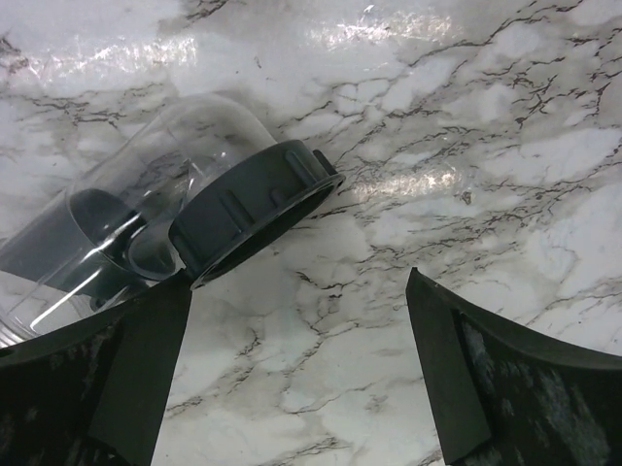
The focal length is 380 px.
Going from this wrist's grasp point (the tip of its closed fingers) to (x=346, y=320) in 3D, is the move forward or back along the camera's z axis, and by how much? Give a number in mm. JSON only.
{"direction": "forward", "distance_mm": 62}

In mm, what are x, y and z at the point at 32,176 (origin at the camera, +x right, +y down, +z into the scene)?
(-115, -24, 154)

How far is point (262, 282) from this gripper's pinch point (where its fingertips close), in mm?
48

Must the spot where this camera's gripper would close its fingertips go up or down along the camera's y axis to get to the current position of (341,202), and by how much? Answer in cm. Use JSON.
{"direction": "up", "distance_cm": 3.5}

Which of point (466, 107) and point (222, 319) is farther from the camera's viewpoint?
point (222, 319)

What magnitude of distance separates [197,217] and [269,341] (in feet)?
0.365

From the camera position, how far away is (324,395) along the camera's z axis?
23.2 centimetres

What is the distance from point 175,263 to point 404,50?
12.7 centimetres

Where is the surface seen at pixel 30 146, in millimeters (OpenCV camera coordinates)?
(-112, -35, 149)

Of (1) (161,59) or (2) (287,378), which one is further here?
(2) (287,378)

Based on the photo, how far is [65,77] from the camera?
0.142 metres

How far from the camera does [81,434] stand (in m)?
0.079

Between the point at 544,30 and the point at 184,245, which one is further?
the point at 544,30

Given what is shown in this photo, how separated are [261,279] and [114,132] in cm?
9.2

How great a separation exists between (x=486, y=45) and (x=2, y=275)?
236 mm

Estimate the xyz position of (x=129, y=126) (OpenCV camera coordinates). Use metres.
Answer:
(-0.074, -0.044, 0.153)

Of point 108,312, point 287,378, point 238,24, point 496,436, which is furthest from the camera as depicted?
point 287,378

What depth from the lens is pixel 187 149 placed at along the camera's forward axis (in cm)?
14.5

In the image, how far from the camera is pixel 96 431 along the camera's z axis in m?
0.085

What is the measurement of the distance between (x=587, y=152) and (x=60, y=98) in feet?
0.795

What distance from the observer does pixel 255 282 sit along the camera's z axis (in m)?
0.191

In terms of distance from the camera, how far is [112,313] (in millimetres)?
103

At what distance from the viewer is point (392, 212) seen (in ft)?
0.618

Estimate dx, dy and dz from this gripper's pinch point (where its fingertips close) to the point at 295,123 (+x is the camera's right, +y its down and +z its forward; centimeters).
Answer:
(-0.1, -6.7, 1.4)

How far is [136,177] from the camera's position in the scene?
141 millimetres

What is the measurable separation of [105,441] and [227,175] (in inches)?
2.99

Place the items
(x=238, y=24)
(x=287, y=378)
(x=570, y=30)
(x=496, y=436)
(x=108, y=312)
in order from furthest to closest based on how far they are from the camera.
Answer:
(x=287, y=378) → (x=570, y=30) → (x=238, y=24) → (x=108, y=312) → (x=496, y=436)
